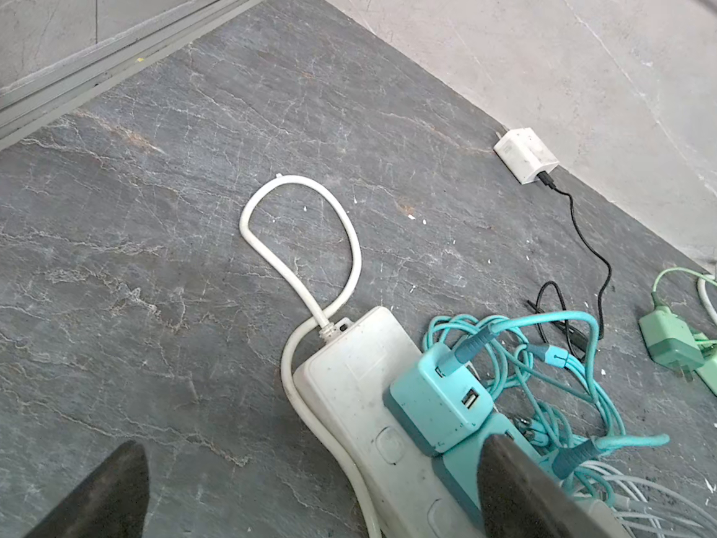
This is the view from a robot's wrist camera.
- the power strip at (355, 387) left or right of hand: right
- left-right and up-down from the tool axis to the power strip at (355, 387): 0.025m to the right, 0.094m down
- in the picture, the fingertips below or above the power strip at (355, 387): below
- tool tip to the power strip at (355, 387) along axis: 0.114m
